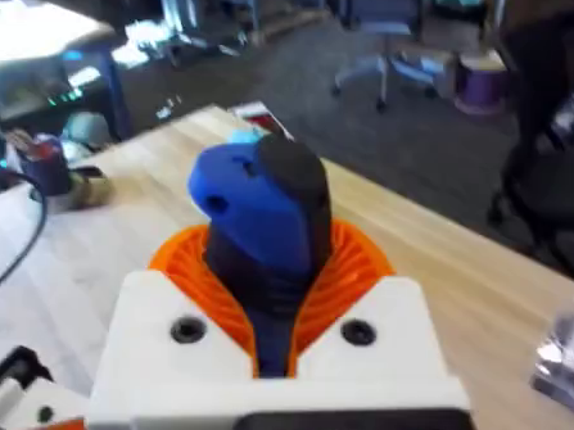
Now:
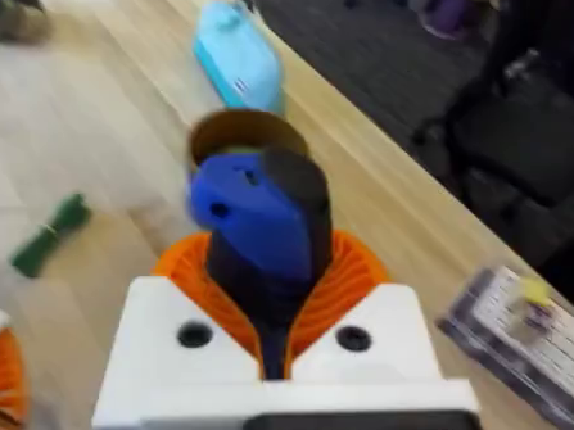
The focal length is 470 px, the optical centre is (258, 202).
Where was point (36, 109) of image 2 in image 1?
[109, 257]
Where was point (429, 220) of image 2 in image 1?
[492, 278]
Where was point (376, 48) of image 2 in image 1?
[422, 140]
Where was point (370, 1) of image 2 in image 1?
[401, 101]
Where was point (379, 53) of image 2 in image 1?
[425, 144]
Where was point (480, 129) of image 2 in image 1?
[545, 186]
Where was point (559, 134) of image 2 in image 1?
out of view
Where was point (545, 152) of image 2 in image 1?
out of view
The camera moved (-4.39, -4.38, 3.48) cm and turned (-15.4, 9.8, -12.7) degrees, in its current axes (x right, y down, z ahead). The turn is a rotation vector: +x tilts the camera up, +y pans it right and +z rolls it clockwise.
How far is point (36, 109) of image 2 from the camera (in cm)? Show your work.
In image 1: (109, 257)
Lens distortion: small
Without the rotation = (109, 257) rotated by (15.4, -9.8, 12.7) degrees = (17, 83)
Parallax in y = 83 - 109 = -26 px
Pixels from centre = 83 - 202 = -119 px
Depth = (focal length · move down - pixels from centre · move ahead) / parallax = (470 · (-4.38) - (-119) · 3.48) / (-26) = (-2058.6 - (-414.12)) / (-26) = -1644.48 / (-26) = 63.2 cm
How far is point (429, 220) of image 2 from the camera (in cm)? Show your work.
In image 1: (492, 278)
Lens distortion: small
Without the rotation = (492, 278) rotated by (15.4, -9.8, 12.7) degrees = (389, 188)
Parallax in x = 389 - 429 = -40 px
Pixels from centre = 389 - 258 = 131 px
Depth = (focal length · move right - pixels from centre · move ahead) / parallax = (470 · (-4.39) - 131 · 3.48) / (-40) = (-2063.3 - 455.88) / (-40) = -2519.18 / (-40) = 63.0 cm
